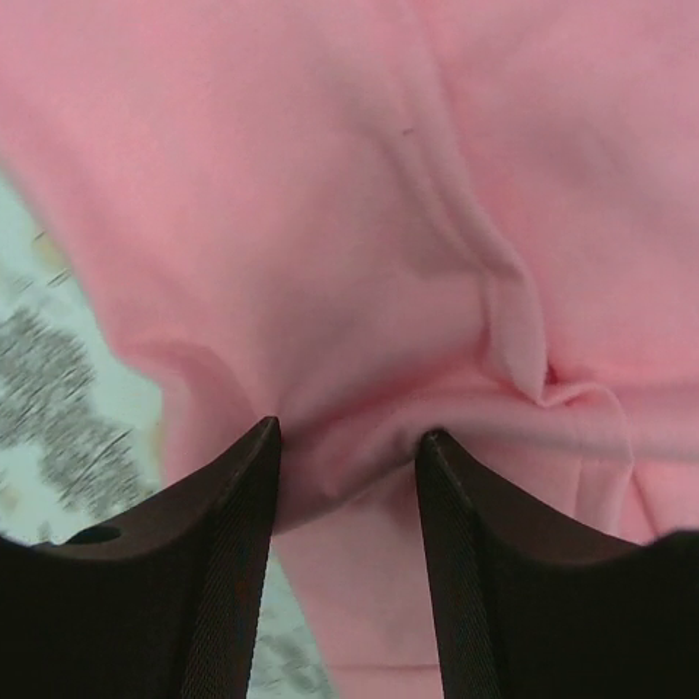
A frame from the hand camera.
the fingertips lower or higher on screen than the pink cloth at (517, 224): lower
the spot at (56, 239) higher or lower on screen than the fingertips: higher
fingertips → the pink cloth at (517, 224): 7 cm
